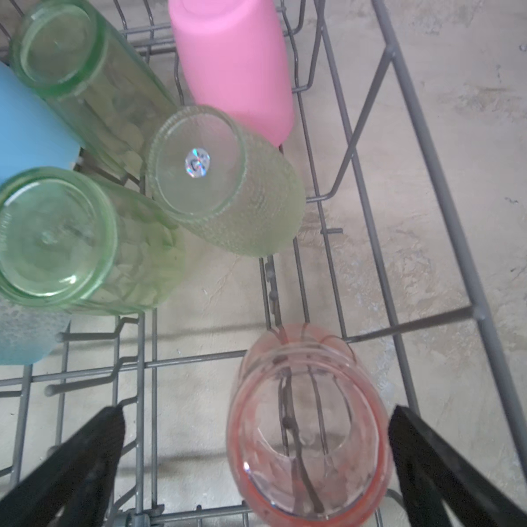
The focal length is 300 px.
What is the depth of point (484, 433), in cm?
23.1
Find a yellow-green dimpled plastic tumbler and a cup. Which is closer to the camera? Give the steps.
Yellow-green dimpled plastic tumbler: at (83, 247), depth: about 13.4 cm
Cup: at (74, 61), depth: about 17.5 cm
Depths: 13.4 < 17.5
Closer to the camera: yellow-green dimpled plastic tumbler
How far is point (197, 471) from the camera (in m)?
0.23
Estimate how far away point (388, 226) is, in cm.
28.3
